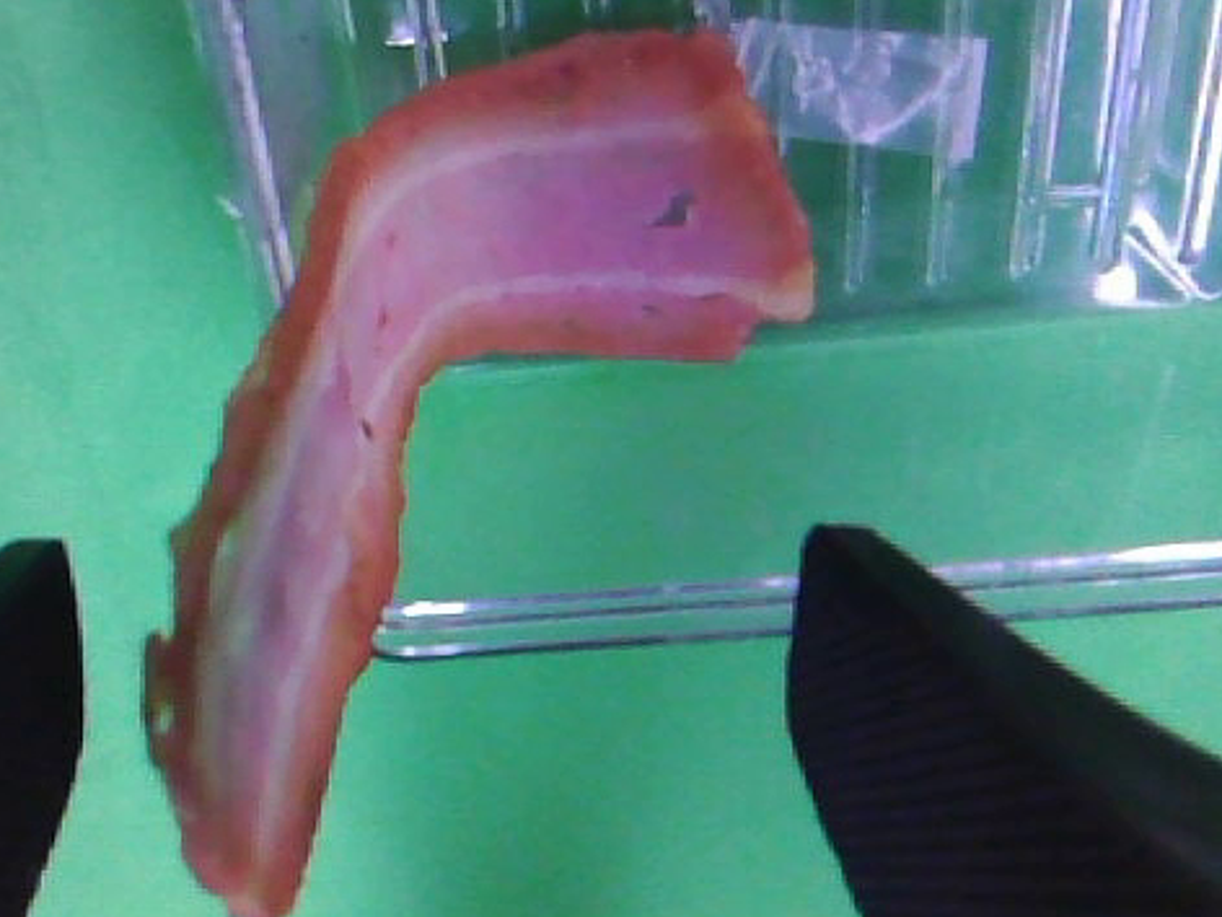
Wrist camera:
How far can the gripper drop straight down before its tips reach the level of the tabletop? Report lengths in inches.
Approx. 2.9 inches.
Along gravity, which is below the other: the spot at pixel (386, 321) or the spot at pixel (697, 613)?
The spot at pixel (697, 613).
